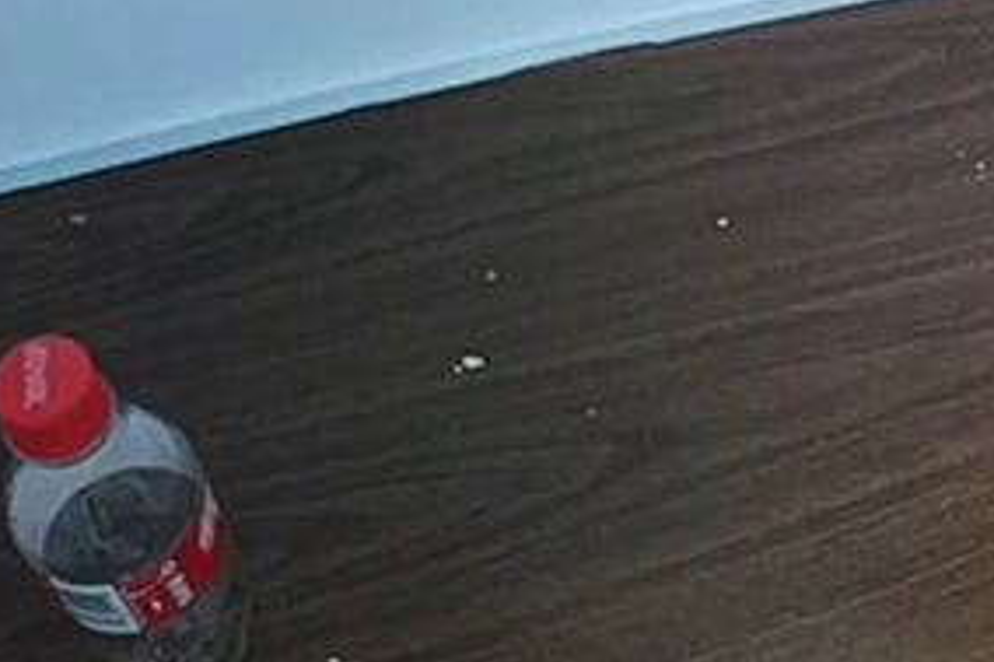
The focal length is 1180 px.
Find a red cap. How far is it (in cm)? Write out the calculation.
Location: (47, 390)
Endpoints: (22, 343), (79, 456)
Span in pixels = sqrt((79 - 22)^2 + (456 - 343)^2) = 127 px
Actual span ≈ 3.3 cm
Depth = focal length * actual span / span in pixels = 1180 * 3.3 / 127 = 30.7 cm
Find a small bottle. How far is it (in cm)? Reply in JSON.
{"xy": [110, 502], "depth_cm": 31.7}
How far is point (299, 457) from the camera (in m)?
0.461
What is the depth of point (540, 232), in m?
0.538
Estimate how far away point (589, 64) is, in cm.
62.1
